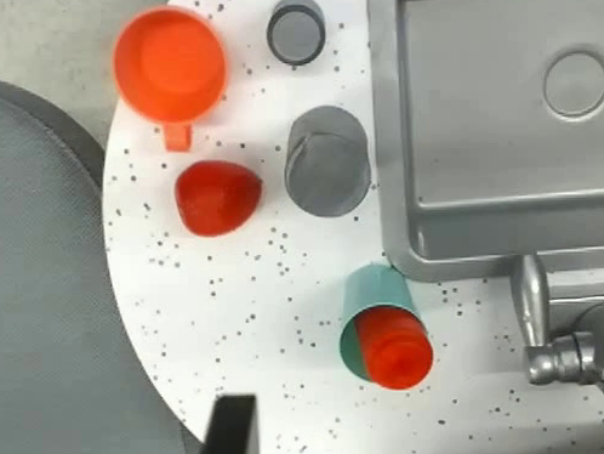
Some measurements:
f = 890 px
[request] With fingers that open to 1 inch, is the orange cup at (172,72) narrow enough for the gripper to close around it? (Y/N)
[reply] N.
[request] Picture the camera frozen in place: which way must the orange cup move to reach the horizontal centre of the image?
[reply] Right.
